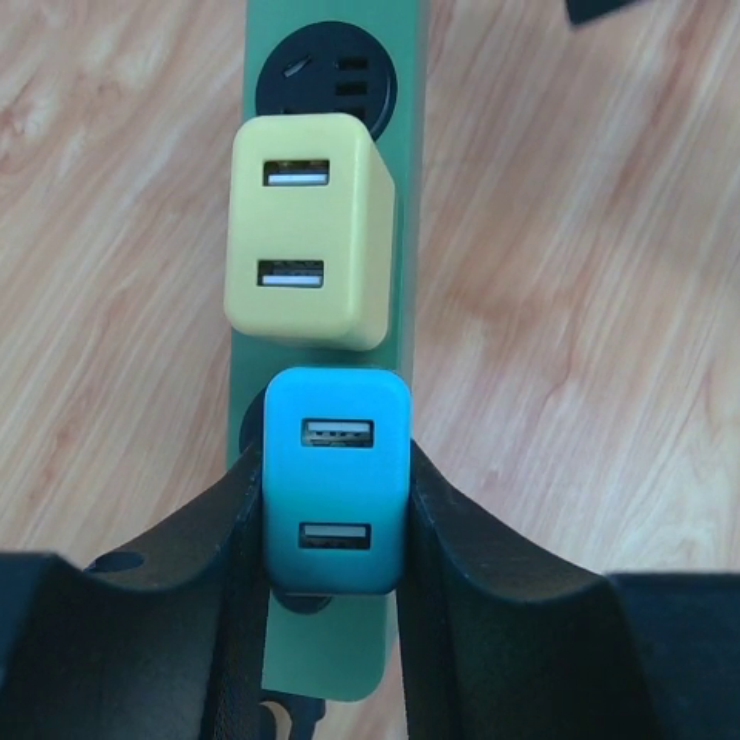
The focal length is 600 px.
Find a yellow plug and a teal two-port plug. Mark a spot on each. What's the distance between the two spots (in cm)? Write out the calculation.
Yellow plug: at (310, 227), depth: about 10.4 cm
Teal two-port plug: at (338, 423), depth: about 10.5 cm
Gap across the image: about 3.4 cm
Depth gap = 10.5 - 10.4 = 0.1 cm
Straight-line distance = sqrt(gap across the image^2 + depth gap^2) = sqrt(3.4^2 + 0.1^2) = 3.4 cm
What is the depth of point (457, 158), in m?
0.303
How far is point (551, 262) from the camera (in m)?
0.291
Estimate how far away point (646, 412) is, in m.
0.275
